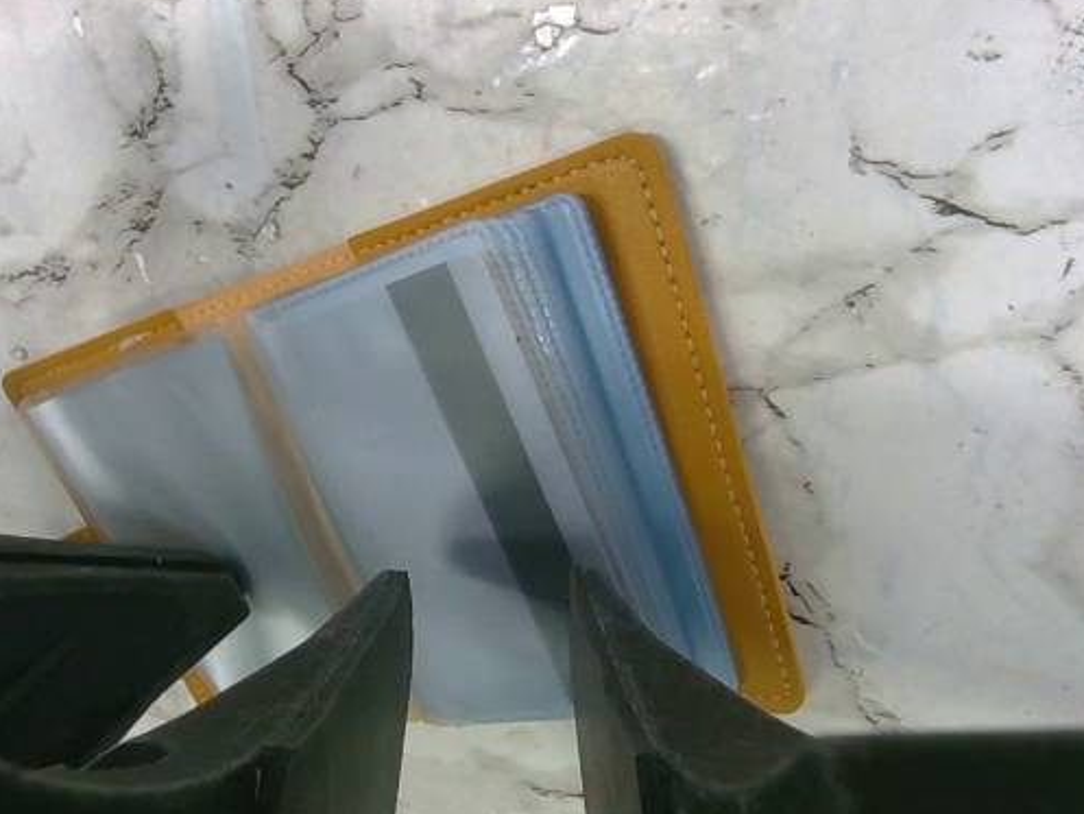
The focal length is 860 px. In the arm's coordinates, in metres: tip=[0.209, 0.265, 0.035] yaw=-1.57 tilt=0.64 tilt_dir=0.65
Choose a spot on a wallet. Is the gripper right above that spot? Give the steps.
Wallet: pixel (470, 398)
Where the gripper would land: (517, 560)
Error right in the image ≈ -0.008 m
Error up in the image ≈ 0.031 m
Image right, in the arm's axes = (cos(yaw), sin(yaw)) = (cos(-1.57), sin(-1.57)) = (0.001, -1.000)
Image up, in the arm's axes = (-sin(yaw), cos(yaw)) = (1.000, 0.001)
Move = error right × image right + error up × image up = -0.008 × (0.001, -1.000) + 0.031 × (1.000, 0.001) = (0.031, 0.008) m
Goal = tip + move = (0.209, 0.265) + (0.031, 0.008) = (0.240, 0.273) m
Distance to move = √(0.031² + 0.008²) = 0.032 m
Lined up (within 0.02 m)? 0.032 ≥ 0.02, so no
